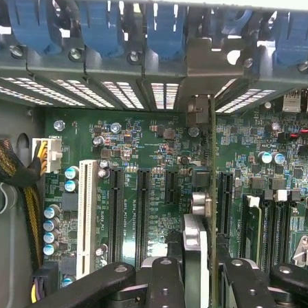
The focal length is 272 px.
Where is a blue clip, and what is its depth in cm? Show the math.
Pixel: (167, 25)
Edge pixels: (147, 32), (183, 32)
Size in pixels = 183 − 147 = 36 px
Physical size ≈ 1.1 cm
Distance = focal length × physical size / size in pixels = 272 × 1.1 / 36 = 8.3 cm
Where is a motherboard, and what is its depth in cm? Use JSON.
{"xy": [303, 163], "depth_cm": 21.3}
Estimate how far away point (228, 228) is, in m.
0.21
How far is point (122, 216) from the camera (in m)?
0.21
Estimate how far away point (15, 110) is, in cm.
17.5
